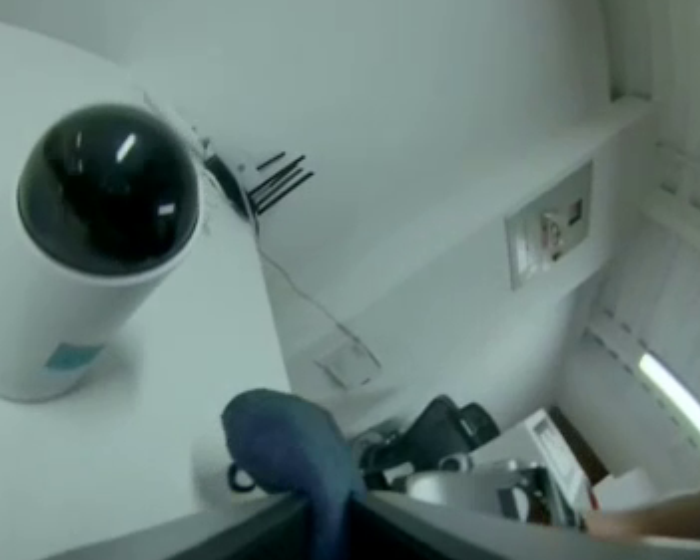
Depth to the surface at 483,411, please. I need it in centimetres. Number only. 137.0
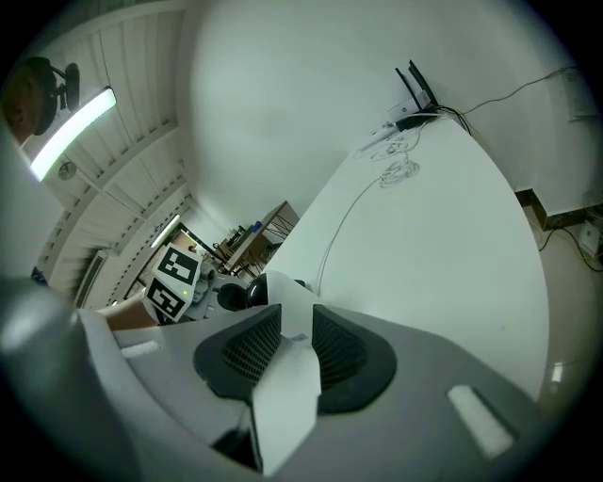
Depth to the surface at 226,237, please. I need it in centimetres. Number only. 419.9
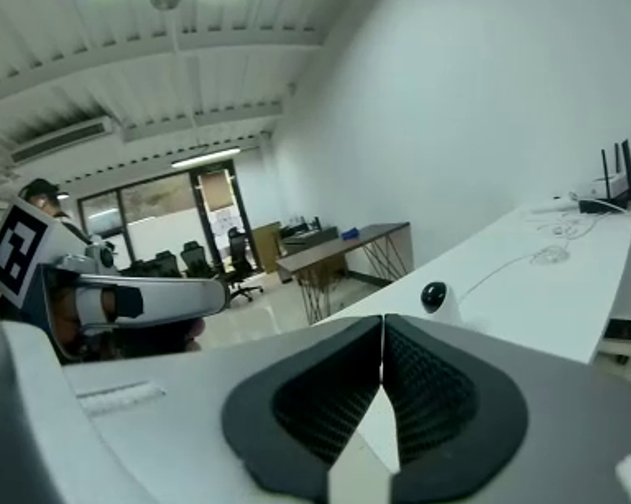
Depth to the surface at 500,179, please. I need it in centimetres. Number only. 100.0
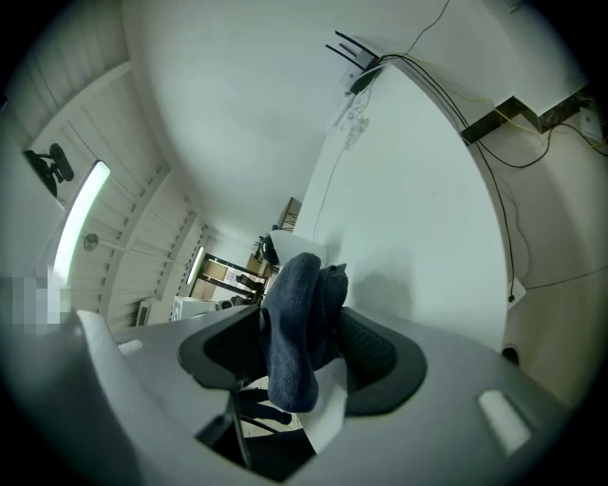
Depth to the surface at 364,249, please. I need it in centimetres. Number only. 16.5
